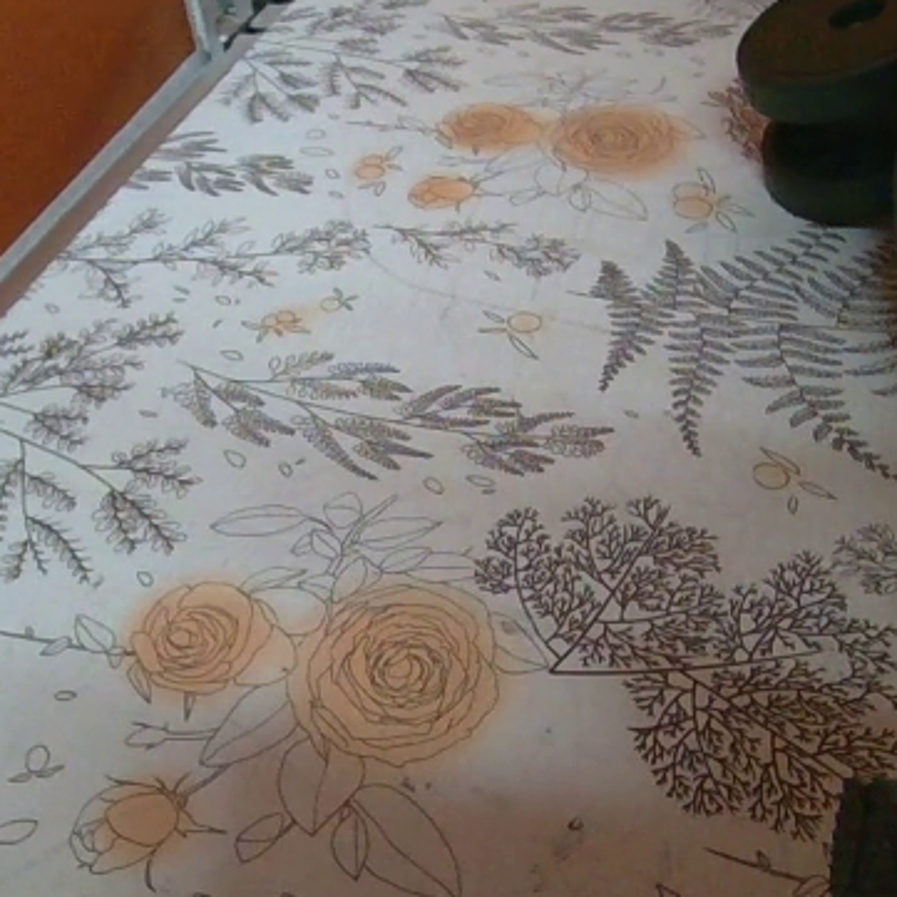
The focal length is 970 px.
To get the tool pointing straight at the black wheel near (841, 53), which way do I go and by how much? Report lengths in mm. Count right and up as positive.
[116, 65]
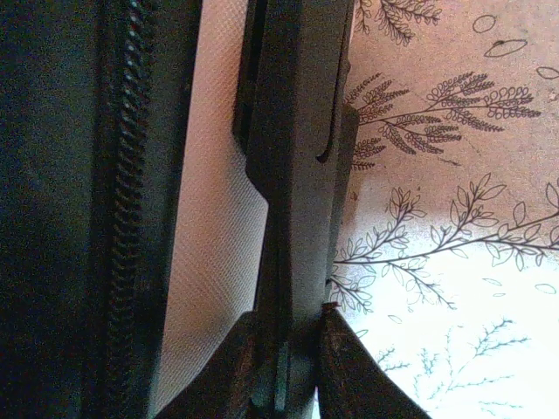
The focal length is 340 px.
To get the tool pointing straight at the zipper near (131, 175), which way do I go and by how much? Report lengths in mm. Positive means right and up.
[-30, 49]
